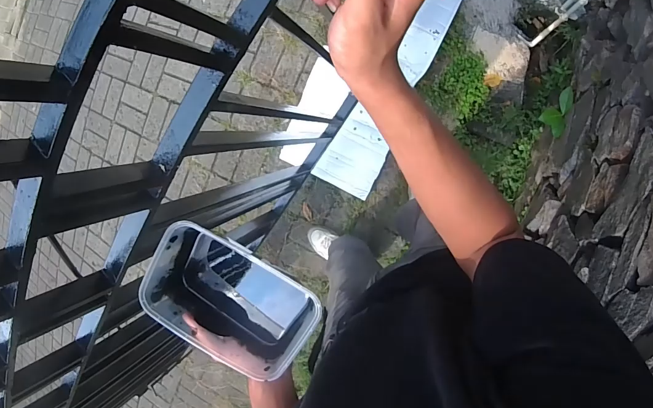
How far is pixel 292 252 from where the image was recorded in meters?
1.517

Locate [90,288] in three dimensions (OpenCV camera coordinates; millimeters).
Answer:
(-348, 134, 476)

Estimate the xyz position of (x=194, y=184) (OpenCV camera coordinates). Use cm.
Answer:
(-56.6, -8.0, 156.4)

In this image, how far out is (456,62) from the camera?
1.247 metres

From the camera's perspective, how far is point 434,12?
1.185 m

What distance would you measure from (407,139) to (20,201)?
1.123 feet

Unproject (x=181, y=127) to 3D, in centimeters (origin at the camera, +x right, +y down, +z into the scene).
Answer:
(-17.6, -9.3, 43.0)

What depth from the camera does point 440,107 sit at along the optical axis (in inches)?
50.89

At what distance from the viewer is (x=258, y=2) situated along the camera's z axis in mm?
385

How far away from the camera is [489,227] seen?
13.07 inches

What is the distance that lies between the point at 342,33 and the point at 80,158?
2.024 m

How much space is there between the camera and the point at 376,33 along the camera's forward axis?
213mm

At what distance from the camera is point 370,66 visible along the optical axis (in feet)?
0.778

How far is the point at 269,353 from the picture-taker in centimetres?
39.4

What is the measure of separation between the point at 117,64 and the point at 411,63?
4.621 feet
